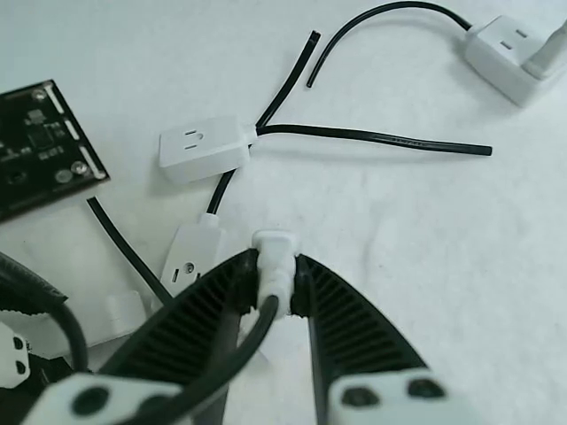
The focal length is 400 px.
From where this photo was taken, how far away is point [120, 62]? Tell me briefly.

About 28.7 cm from the camera.

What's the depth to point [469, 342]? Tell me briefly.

About 19.2 cm from the camera.

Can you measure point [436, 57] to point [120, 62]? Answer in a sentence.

It comes to 21.3 cm.

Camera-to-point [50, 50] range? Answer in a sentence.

It's roughly 30.3 cm from the lens.

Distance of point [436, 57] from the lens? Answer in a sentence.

Point [436, 57] sits about 24.8 cm away.

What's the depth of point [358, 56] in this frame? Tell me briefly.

Maybe 25.7 cm.

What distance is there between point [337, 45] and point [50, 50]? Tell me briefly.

About 21.4 cm apart.

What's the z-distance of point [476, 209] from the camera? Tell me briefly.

21.3 cm or so.

